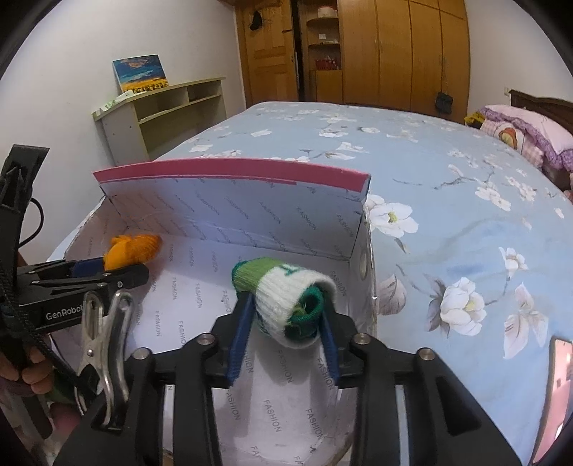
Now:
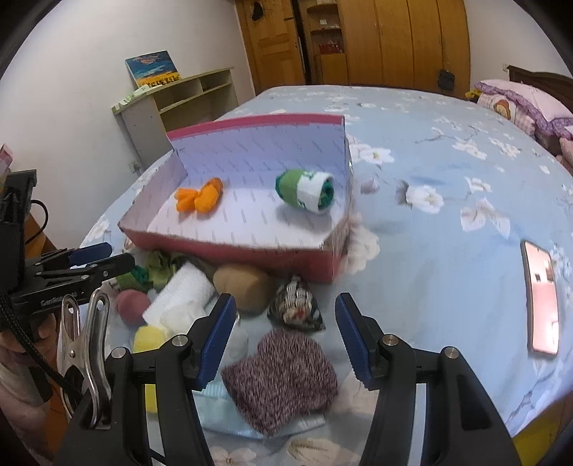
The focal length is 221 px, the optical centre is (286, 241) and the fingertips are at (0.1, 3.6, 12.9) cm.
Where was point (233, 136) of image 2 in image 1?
[171, 188]
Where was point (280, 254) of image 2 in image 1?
out of view
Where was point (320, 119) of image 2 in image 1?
[316, 178]
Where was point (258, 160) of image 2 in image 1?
[211, 226]
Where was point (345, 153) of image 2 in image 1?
[357, 238]
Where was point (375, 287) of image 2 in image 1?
out of view
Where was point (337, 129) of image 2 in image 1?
[349, 198]
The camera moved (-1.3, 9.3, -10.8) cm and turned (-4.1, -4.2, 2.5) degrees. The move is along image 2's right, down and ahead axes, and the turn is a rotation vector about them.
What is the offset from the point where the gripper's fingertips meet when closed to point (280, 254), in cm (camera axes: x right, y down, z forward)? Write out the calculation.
Match in image 1: out of view, so can't triangulate
Estimated depth ≈ 17.0 cm
Right of the camera = (x - centre x) · depth / focal length = (280 - 286) · 17.0 / 221 = -0.5 cm
Down from the camera = (y - centre y) · depth / focal length = (254 - 241) · 17.0 / 221 = 1.0 cm
From the fingertips = (right, down, depth) - fingertips = (-0.5, 1.0, 17.0) - (0.1, 3.6, 12.9) = (-0.6, -2.6, 4.1) cm
Is that point where the fingertips would close? no
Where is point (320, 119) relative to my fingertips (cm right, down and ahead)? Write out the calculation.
Match in image 1: (316, 178)
Lens distortion: too large to triangulate
Estimated depth ≈ 22.3 cm
Right of the camera ≈ 3.9 cm
Down from the camera ≈ -13.8 cm
From the fingertips = (right, down, depth) - fingertips = (3.9, -13.8, 22.3) - (0.1, 3.6, 12.9) = (3.8, -17.4, 9.4) cm
Is that point where the fingertips would close? no
